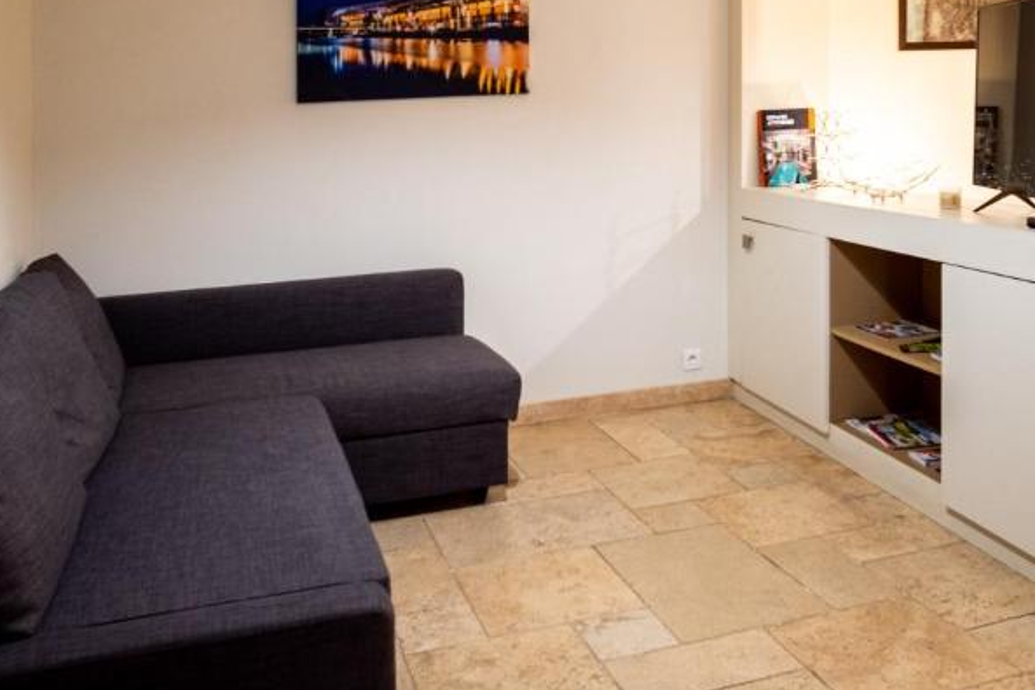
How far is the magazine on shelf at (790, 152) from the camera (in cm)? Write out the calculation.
Edges: (786, 108), (786, 186)
Physical size: about 33.1 cm
Size in the image = 186 - 108 = 78 px
Focal length: about 1100 px
Depth = focal length * physical size / size in the image = 1100 * 33.1 / 78 = 466.8 cm
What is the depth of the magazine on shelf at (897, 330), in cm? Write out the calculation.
Edges: (860, 329), (937, 329)
Physical size: about 27.4 cm
Size in the image = 937 - 860 = 77 px
Depth = focal length * physical size / size in the image = 1100 * 27.4 / 77 = 391.4 cm
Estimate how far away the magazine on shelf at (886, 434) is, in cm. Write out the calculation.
Edges: (844, 422), (940, 440)
Physical size: about 34.2 cm
Size in the image = sqrt((940 - 844)^2 + (440 - 422)^2) = 98 px
Depth = focal length * physical size / size in the image = 1100 * 34.2 / 98 = 383.9 cm
